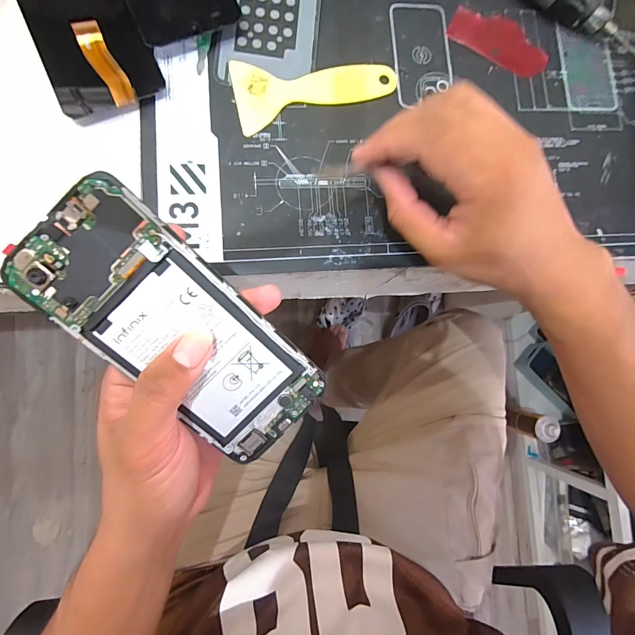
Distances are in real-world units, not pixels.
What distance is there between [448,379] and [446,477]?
124 millimetres

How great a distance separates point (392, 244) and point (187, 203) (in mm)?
151

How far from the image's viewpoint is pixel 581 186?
286 millimetres

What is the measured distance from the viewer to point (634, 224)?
286 millimetres

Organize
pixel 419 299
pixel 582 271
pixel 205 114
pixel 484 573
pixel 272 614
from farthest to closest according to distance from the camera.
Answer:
1. pixel 419 299
2. pixel 484 573
3. pixel 272 614
4. pixel 205 114
5. pixel 582 271

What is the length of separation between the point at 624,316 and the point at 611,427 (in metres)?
0.089

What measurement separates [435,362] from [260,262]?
33.9 centimetres

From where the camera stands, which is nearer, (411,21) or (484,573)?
(411,21)

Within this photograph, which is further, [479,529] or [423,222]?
[479,529]

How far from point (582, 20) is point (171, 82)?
0.328 meters

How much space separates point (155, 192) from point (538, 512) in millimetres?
1267

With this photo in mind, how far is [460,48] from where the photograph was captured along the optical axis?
0.287m

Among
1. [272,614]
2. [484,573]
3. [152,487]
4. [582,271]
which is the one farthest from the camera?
[484,573]

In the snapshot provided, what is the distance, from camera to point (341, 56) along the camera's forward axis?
0.901 feet

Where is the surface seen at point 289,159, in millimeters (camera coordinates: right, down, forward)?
(-21, -118, 264)

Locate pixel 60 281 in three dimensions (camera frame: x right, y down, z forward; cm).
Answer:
(-12.4, -1.8, 17.2)

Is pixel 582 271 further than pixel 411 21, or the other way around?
pixel 411 21

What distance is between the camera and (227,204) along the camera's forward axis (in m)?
0.255

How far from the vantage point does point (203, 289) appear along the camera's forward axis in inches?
7.22

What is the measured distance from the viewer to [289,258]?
257 mm

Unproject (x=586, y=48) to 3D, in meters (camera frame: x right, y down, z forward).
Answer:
(0.226, -0.226, 0.299)

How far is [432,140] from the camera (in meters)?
0.179

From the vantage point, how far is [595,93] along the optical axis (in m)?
0.294
